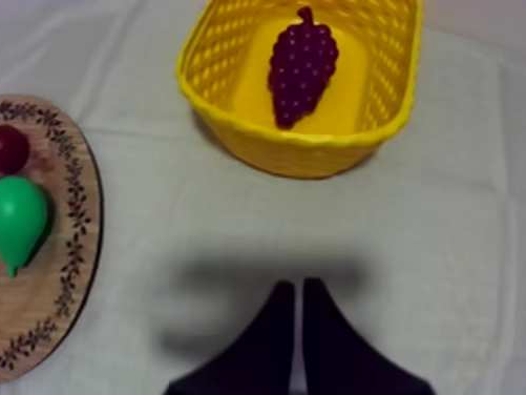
If this image were displayed normally, would the part of the yellow basket near (363, 111) show up on the left or right half?
Right.
Would cropping away the right half of the photo leave the board near (18, 312) in it?
Yes.
